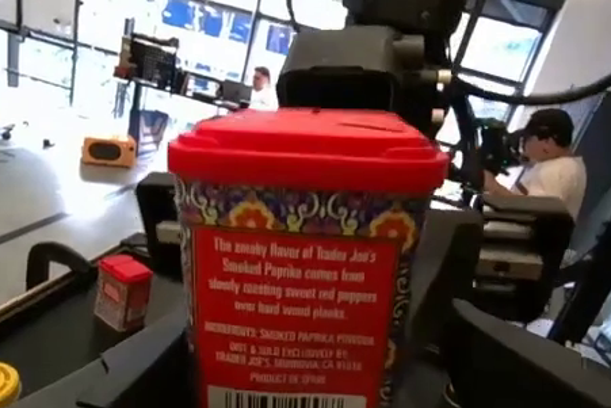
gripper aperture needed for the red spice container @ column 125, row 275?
0.072 metres

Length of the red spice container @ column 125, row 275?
0.109 metres

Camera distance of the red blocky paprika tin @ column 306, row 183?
0.067 metres

